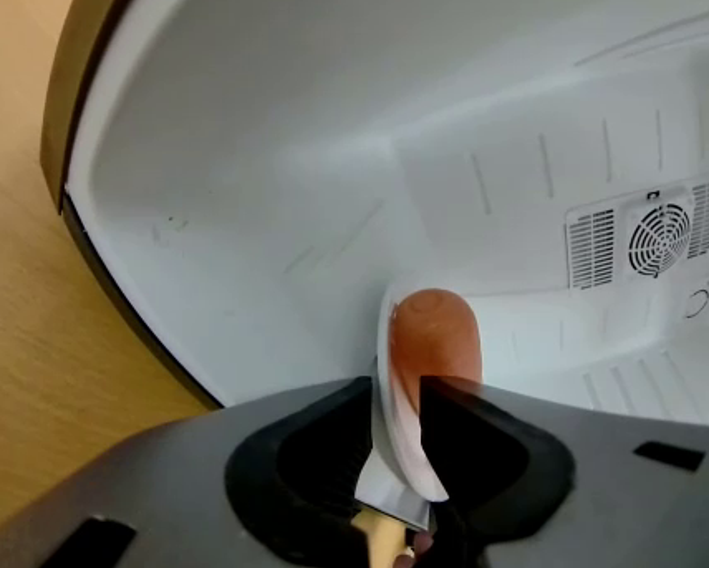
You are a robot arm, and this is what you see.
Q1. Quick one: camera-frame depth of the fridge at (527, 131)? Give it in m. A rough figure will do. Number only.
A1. 0.14

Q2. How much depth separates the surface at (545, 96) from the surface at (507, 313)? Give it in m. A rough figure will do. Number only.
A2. 0.13

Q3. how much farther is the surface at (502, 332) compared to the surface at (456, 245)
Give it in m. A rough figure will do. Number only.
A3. 0.04

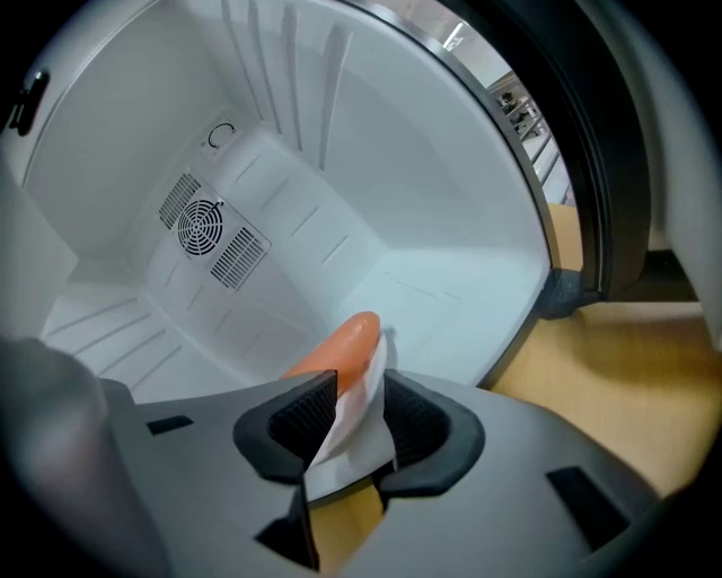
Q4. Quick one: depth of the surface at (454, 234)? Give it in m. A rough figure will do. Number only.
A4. 0.12

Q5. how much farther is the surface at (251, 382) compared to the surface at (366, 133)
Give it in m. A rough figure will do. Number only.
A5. 0.15

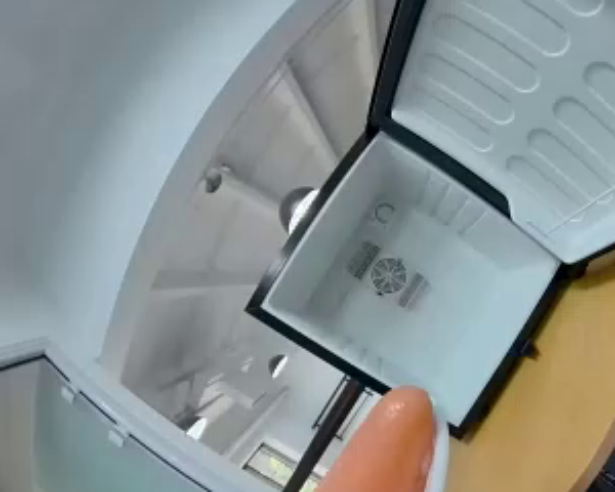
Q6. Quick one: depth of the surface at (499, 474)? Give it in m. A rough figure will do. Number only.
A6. 0.30

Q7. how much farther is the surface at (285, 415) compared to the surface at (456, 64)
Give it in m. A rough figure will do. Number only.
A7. 3.66

